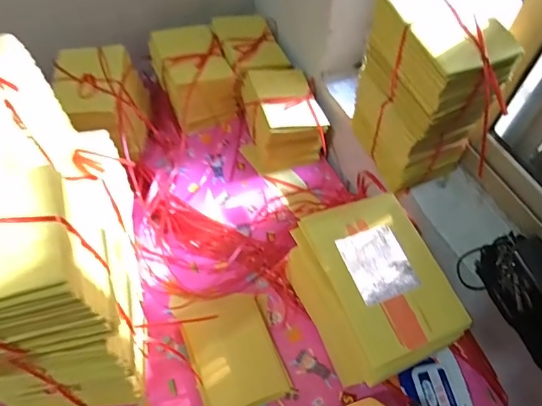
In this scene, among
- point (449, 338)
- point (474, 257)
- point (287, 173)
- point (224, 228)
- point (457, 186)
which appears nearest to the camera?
point (449, 338)

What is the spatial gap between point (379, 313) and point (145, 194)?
1.564ft

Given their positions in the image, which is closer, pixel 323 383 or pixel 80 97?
pixel 323 383

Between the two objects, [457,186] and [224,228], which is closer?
[457,186]

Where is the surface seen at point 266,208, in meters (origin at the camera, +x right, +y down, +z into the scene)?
(-0.006, 0.011, 0.852)

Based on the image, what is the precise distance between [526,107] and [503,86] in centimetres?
9.2

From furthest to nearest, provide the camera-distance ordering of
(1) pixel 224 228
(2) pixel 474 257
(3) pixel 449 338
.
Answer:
(1) pixel 224 228 → (2) pixel 474 257 → (3) pixel 449 338

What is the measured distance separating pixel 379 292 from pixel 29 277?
16.00 inches

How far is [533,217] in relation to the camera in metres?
0.623

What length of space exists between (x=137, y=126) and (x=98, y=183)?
30.3cm

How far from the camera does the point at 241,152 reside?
93.4 cm

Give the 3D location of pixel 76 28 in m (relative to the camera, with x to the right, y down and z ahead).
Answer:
(-0.349, -0.315, 0.864)

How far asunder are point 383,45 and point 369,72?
68 mm

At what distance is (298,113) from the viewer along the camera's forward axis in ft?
2.786

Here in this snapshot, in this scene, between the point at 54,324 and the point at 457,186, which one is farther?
the point at 457,186

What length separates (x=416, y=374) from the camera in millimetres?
653

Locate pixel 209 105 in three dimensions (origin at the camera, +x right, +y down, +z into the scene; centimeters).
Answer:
(-11.9, -19.0, 89.7)

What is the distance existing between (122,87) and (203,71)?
0.487 ft

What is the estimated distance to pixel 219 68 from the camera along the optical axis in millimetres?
875

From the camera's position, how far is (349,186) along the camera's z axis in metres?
0.911

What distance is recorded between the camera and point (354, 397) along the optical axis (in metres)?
0.653

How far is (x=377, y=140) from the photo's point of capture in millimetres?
716

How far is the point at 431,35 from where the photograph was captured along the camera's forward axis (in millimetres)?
536
